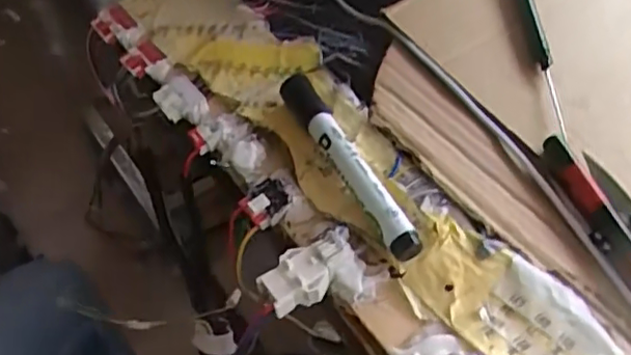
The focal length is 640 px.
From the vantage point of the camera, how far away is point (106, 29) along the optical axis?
46.6 centimetres

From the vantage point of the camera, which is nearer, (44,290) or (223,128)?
(223,128)

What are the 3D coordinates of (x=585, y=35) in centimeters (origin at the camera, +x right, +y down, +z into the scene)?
(17.5, -9.2, 41.5)

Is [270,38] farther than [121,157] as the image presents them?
No

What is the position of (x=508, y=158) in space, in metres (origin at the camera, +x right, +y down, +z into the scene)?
(0.111, -0.011, 0.369)

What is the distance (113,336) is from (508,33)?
546 millimetres

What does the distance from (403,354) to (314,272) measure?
0.182 feet

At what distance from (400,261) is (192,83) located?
185 millimetres

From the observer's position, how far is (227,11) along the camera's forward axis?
44.2 centimetres

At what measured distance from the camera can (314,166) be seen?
0.37 meters

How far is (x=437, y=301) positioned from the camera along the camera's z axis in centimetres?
31.1

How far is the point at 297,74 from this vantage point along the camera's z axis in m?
0.40

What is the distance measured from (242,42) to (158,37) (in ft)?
0.20

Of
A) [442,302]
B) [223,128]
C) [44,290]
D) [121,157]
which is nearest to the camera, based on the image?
[442,302]

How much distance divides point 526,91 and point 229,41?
0.20 meters

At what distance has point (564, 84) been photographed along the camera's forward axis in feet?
1.28

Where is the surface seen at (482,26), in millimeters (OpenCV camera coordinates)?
(110, -100, 425)

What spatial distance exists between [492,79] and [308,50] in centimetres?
11.8

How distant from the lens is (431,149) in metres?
0.37

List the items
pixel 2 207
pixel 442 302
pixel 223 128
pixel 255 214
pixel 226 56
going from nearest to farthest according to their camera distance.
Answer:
pixel 442 302, pixel 255 214, pixel 223 128, pixel 226 56, pixel 2 207

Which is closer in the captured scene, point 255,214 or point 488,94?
point 255,214

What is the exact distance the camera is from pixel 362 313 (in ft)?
1.04

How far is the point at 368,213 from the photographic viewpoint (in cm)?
32.9
